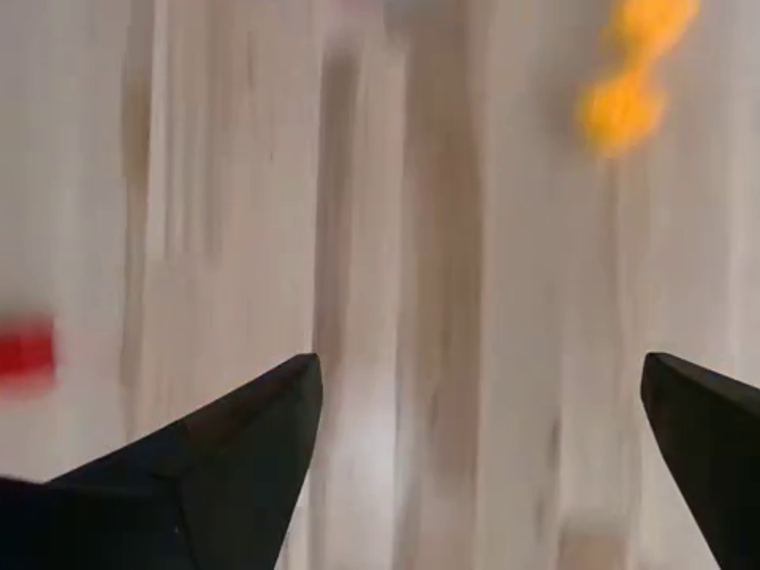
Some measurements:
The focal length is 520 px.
**Question:** How far does the hand have to reach forward to get level with the red block @ 5,352 in millimeters?
**Answer:** 126 mm

**Question:** How far must the fingertips go to be at the yellow block @ 627,78 in millimeters?
**Answer:** 212 mm

**Question:** Left of the end effector or right of it, where's the red block @ 5,352?
**Answer:** left

